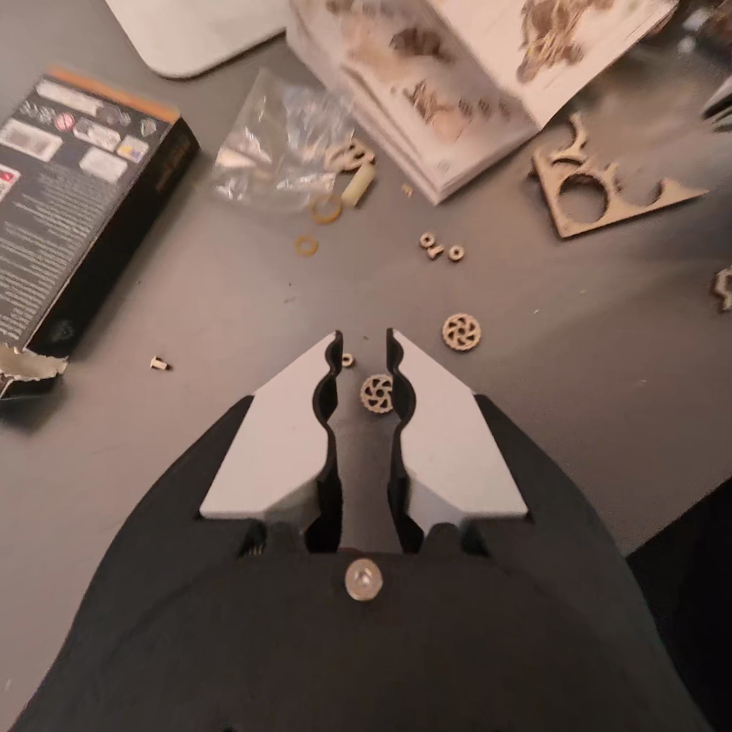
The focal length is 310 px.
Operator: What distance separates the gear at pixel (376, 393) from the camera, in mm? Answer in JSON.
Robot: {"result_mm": 173}
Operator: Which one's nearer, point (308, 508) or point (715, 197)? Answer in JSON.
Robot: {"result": "point (308, 508)"}
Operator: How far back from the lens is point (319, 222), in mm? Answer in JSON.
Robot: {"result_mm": 192}
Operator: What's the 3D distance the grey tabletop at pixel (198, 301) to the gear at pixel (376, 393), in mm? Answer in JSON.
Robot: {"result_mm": 120}
